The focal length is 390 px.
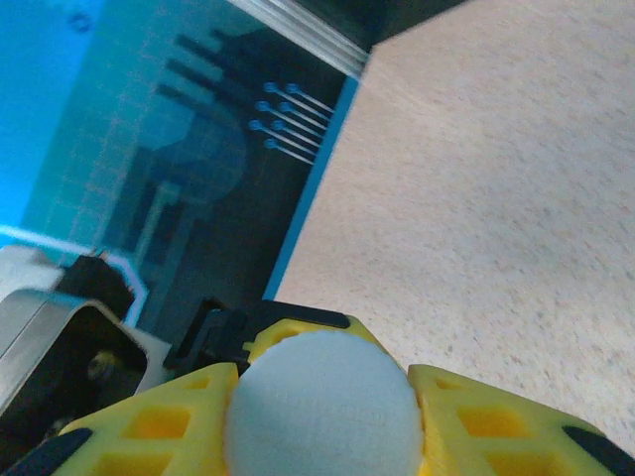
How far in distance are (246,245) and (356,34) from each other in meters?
0.432

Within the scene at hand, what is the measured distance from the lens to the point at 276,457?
0.072 metres

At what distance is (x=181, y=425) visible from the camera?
0.234ft

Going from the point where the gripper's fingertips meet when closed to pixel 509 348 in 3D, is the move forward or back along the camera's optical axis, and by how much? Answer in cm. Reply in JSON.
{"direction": "forward", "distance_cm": 20.9}

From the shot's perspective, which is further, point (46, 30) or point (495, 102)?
point (46, 30)

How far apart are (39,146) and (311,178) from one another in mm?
441

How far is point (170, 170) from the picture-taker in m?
0.656

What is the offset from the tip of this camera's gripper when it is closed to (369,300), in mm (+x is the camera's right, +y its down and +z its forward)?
(60, 36, 376)

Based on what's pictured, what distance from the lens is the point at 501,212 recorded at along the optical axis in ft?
1.147

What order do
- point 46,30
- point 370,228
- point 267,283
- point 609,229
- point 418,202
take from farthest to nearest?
point 267,283, point 46,30, point 370,228, point 418,202, point 609,229

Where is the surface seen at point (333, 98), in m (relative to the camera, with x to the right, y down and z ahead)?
(0.029, -0.283, 0.764)

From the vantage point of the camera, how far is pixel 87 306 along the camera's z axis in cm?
9.9

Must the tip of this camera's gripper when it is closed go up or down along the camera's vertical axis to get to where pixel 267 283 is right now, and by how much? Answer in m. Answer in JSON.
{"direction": "down", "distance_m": 0.047}

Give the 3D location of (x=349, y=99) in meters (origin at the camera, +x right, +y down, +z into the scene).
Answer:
(0.060, -0.276, 0.750)

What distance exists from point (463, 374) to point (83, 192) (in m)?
0.597

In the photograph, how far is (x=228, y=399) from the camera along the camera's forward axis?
0.074 meters

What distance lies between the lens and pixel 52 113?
57.2cm

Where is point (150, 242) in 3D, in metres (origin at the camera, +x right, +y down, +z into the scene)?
(-0.288, 0.001, 0.661)

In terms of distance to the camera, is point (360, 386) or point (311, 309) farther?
point (311, 309)

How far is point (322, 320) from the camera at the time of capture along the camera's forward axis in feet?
0.466

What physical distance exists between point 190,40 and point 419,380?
27.61 inches

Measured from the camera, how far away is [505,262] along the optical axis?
0.330m

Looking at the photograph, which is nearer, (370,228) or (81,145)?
(370,228)

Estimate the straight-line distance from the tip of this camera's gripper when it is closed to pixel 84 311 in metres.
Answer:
0.064

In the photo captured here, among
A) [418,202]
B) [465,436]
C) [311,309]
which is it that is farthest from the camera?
[418,202]

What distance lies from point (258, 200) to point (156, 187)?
18.0cm

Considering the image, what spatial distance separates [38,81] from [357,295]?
1.808ft
